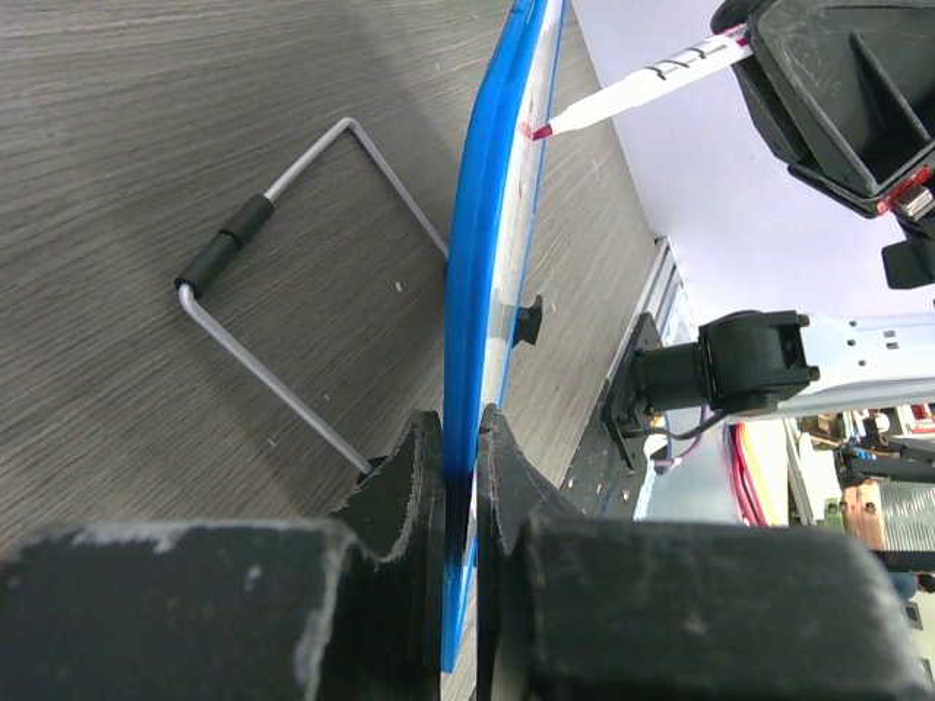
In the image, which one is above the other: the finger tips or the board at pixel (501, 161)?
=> the board at pixel (501, 161)
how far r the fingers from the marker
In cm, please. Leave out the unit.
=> 15.1
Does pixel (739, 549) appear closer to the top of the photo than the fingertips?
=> no
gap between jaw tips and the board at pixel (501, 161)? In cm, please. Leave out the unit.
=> 7.4
